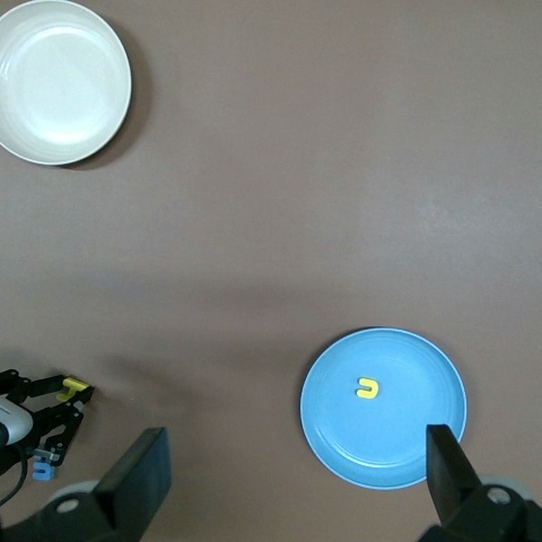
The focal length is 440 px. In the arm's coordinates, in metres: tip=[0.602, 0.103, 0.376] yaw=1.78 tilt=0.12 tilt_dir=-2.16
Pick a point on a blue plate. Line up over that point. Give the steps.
Blue plate: at (384, 383)
Going straight down, the gripper lands at: (341, 310)
Offset right in the picture ≈ 0.053 m
Offset up in the picture ≈ -0.089 m
Picture right, in the arm's axes = (cos(yaw), sin(yaw)) = (cos(1.78), sin(1.78)) = (-0.208, 0.978)
Picture up, in the arm's axes = (-sin(yaw), cos(yaw)) = (-0.978, -0.208)
Move = offset right × picture right + offset up × picture up = 0.053 × (-0.208, 0.978) + (-0.089) × (-0.978, -0.208) = (0.076, 0.070) m
Goal = tip + move = (0.602, 0.103) + (0.076, 0.070) = (0.678, 0.173) m
Length of the move = √(0.076² + 0.070²) = 0.103 m
Already lined up (within 0.02 m)? 0.103 ≥ 0.02, so no
